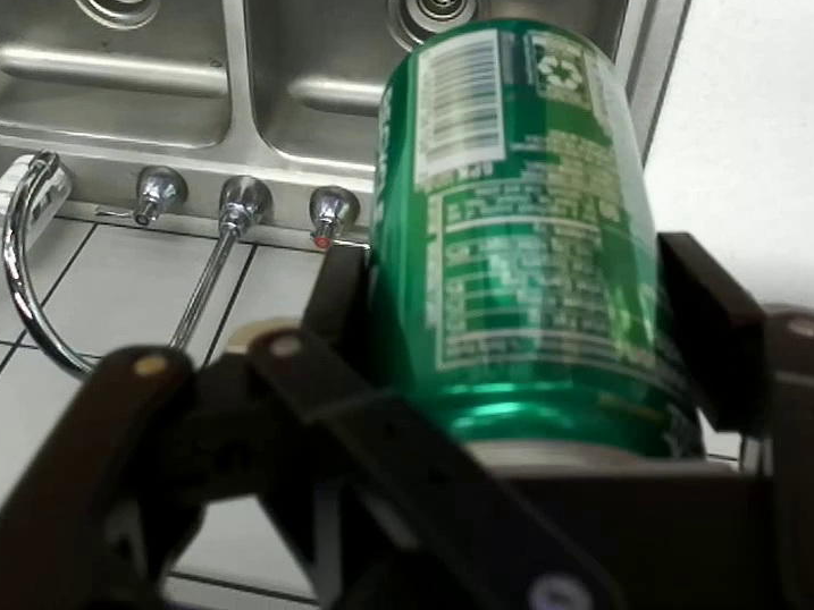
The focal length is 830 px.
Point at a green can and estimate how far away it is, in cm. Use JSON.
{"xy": [525, 350], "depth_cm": 12.1}
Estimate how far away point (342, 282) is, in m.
0.144
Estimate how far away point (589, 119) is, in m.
0.156
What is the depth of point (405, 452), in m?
0.092
